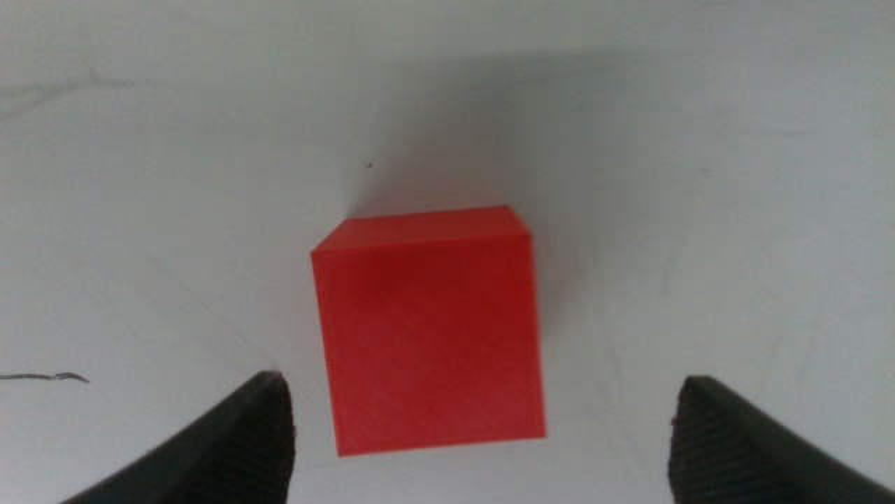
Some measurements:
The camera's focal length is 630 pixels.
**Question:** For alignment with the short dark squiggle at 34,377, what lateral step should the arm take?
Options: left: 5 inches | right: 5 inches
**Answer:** left: 5 inches

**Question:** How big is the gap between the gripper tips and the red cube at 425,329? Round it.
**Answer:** 1 inch

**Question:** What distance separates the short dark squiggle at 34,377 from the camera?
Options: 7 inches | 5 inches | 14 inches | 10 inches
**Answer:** 7 inches

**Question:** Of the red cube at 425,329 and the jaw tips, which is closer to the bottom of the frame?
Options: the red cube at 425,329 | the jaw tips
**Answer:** the jaw tips

